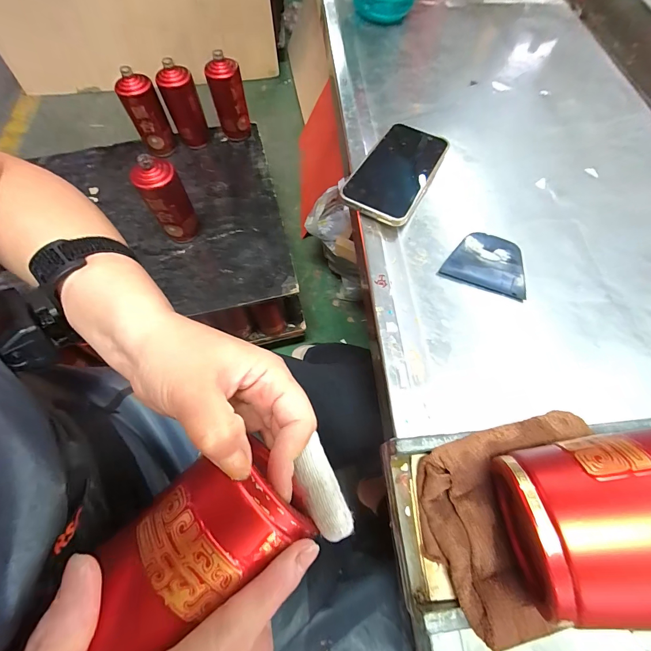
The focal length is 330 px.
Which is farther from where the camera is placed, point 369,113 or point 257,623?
point 369,113

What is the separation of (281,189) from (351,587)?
1329 mm

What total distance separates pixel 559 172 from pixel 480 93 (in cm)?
16.3

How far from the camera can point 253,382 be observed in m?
0.197

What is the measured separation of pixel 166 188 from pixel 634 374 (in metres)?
0.725

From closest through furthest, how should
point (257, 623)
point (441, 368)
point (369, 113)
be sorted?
1. point (257, 623)
2. point (441, 368)
3. point (369, 113)

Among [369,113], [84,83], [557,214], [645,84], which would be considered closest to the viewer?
[557,214]

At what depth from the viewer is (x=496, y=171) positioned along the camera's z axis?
0.391 m

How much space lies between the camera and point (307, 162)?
125.0 cm

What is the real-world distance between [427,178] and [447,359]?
205 mm

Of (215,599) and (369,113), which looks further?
(369,113)

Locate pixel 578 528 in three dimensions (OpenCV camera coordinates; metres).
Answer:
(0.119, 0.095, 0.156)

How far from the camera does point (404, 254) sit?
33.4 centimetres

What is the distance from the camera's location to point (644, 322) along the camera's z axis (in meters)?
0.308

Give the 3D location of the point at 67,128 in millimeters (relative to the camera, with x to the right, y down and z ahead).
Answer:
(-1100, -840, 1418)

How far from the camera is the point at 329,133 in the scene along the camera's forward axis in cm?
113.7

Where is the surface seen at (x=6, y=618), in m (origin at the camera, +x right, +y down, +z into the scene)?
(-0.141, 0.130, 0.147)

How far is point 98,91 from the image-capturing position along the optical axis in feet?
4.667

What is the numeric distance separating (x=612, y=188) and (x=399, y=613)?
510mm

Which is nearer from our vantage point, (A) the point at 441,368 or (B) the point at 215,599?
(B) the point at 215,599

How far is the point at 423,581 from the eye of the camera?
0.677 feet

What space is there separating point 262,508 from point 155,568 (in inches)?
2.04

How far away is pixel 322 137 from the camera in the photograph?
45.87 inches
